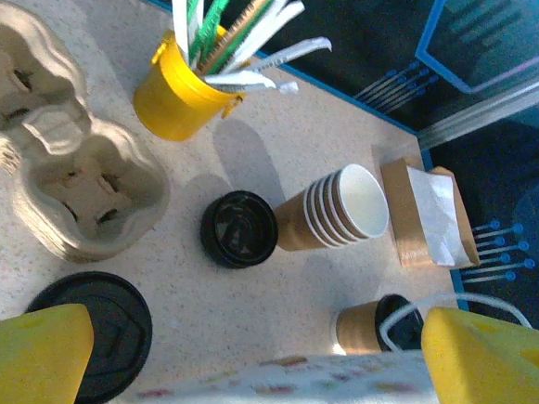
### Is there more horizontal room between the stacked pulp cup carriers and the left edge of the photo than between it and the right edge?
No.

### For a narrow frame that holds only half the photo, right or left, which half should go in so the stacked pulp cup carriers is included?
Left.

